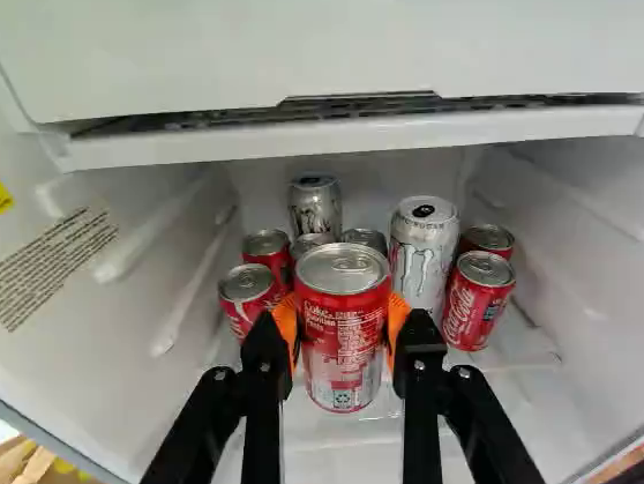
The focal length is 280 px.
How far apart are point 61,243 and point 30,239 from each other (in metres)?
0.02

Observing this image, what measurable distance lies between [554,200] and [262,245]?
318mm

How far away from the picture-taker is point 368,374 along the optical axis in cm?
17.1

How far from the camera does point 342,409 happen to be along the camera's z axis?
0.581 ft

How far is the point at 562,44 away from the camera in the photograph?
0.411 ft

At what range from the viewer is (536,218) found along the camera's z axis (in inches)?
11.66

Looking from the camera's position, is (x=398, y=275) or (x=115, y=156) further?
(x=398, y=275)

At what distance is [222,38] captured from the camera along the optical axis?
4.85 inches

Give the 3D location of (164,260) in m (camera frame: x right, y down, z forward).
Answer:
(-0.142, 0.018, 0.263)

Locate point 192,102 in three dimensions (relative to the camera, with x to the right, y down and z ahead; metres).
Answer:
(-0.061, -0.066, 0.139)

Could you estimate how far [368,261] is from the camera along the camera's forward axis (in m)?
0.16

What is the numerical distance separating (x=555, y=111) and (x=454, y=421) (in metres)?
0.17

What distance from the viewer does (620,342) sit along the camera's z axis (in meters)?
0.20

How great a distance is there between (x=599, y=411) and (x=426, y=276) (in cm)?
20.4

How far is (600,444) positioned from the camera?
22.3cm

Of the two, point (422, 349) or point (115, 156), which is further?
point (115, 156)

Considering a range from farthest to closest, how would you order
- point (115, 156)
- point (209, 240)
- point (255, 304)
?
point (209, 240), point (255, 304), point (115, 156)

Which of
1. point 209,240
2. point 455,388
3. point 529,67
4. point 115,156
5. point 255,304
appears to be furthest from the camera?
point 209,240

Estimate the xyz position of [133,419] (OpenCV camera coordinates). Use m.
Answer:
(-0.140, 0.132, 0.207)

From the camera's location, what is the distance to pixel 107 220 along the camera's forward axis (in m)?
0.20

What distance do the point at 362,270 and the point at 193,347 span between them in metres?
0.23

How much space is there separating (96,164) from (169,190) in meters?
0.11

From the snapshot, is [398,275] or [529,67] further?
[398,275]
